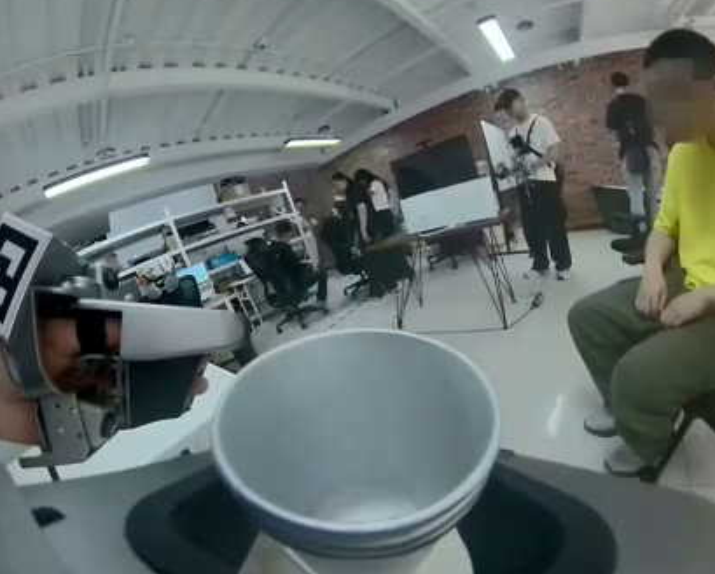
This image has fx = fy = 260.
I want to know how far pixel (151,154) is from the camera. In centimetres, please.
Depth: 288.3 centimetres.
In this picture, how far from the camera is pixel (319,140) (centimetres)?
427.1 centimetres from the camera.
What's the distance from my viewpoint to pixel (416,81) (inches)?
It's 141.6 inches away.
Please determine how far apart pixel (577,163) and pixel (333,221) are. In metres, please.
It's about 3.684 metres.
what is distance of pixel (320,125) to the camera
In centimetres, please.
Pixel (320,125) sits about 429.5 centimetres away.
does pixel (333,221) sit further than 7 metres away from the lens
No.
